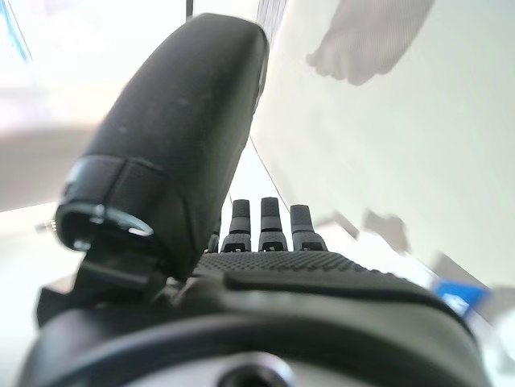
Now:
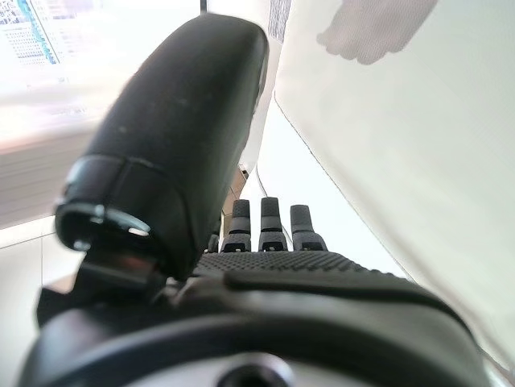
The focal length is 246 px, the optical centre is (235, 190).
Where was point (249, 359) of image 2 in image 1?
moved
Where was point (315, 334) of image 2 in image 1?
on the gripper
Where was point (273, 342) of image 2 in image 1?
on the gripper
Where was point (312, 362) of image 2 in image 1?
on the gripper
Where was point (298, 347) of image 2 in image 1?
on the gripper
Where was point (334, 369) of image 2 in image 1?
on the gripper
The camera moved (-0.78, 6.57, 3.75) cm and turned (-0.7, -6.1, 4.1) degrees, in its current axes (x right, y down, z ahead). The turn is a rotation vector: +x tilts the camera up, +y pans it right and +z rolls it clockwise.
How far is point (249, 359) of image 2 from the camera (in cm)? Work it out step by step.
In image 1: it moved, so can't triangulate
Estimated depth ≈ 5.0 cm
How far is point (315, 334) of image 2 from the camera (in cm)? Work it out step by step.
In image 1: it moves with the camera, so can't triangulate
Estimated depth ≈ 5.1 cm
